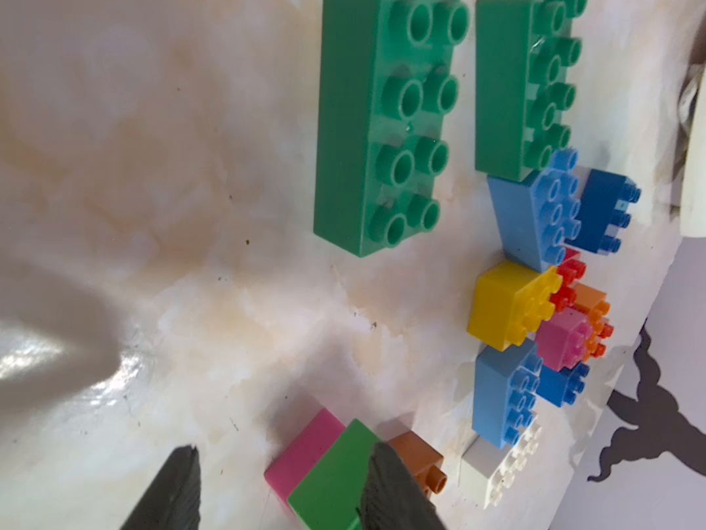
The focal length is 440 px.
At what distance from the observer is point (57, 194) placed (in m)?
0.073

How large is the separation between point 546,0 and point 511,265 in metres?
0.126

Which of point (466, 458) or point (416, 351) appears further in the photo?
point (466, 458)

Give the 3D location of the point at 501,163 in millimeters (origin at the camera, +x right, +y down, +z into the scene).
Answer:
(56, -38, 183)

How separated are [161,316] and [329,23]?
7.8cm

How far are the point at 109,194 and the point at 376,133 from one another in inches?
2.49

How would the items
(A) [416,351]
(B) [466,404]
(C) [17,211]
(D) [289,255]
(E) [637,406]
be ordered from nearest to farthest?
(C) [17,211], (D) [289,255], (A) [416,351], (B) [466,404], (E) [637,406]

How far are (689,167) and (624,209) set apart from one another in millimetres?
212

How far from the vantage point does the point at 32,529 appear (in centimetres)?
9.4

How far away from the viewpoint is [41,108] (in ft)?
0.216

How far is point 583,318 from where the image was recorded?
0.339 m

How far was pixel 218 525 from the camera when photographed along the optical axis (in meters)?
0.146

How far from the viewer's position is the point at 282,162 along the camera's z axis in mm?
111

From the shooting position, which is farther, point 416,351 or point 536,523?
point 536,523

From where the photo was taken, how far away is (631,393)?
0.762 m

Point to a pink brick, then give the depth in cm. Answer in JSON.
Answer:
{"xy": [300, 460], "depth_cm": 15.7}

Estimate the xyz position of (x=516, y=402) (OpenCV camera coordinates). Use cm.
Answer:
(8.7, 6.9, 27.2)

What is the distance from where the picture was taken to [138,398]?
0.104 meters
